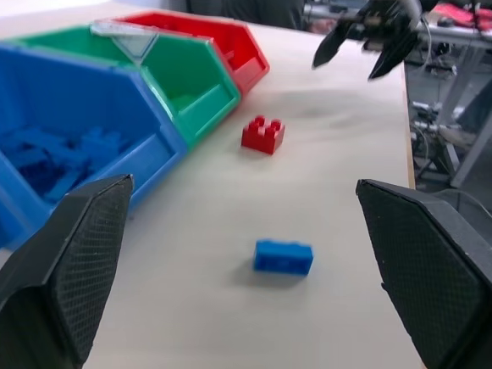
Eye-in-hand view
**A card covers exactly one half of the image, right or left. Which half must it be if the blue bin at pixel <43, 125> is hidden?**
Left

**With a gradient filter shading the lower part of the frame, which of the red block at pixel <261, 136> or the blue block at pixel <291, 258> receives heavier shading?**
The blue block

